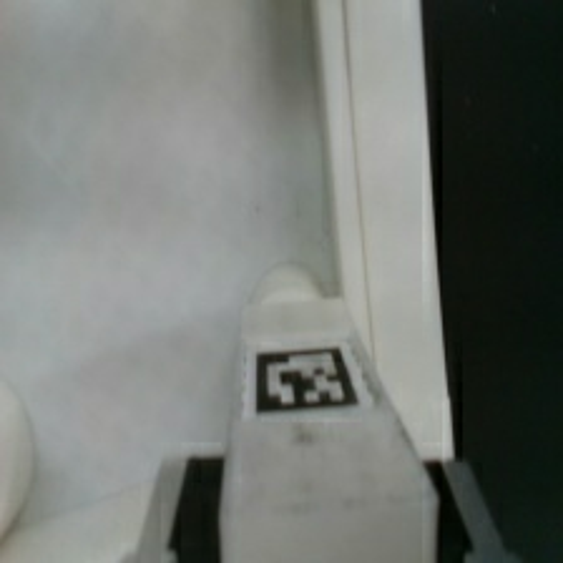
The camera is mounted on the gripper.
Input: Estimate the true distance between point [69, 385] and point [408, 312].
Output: around 122 mm
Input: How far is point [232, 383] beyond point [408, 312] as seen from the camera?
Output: around 31 mm
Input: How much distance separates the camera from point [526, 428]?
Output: around 152 mm
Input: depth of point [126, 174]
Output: around 141 mm
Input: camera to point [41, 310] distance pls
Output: around 146 mm
